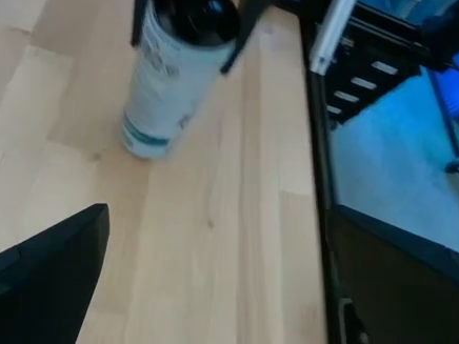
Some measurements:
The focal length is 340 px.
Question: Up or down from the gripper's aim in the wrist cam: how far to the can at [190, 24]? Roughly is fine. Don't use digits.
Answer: six centimetres up

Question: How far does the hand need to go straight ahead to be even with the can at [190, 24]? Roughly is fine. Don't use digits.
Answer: twelve centimetres

